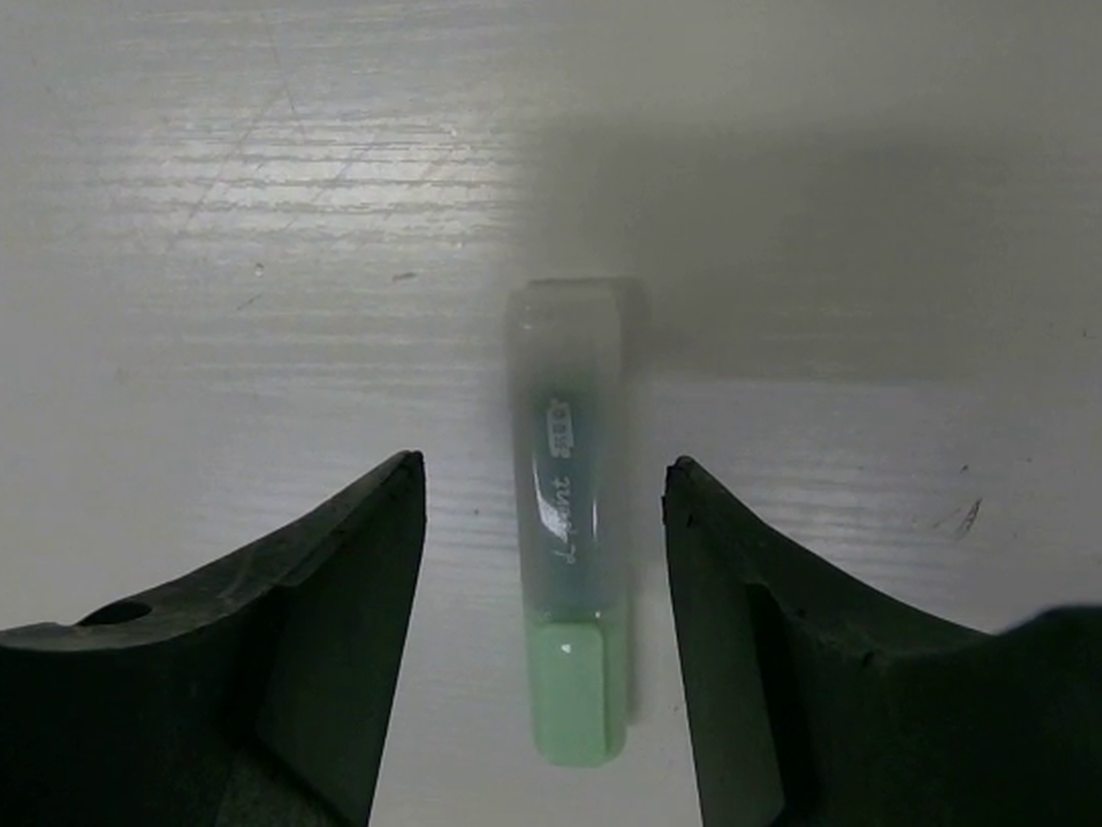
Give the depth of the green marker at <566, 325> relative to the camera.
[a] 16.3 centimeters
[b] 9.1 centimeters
a
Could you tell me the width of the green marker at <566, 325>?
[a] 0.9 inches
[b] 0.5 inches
a
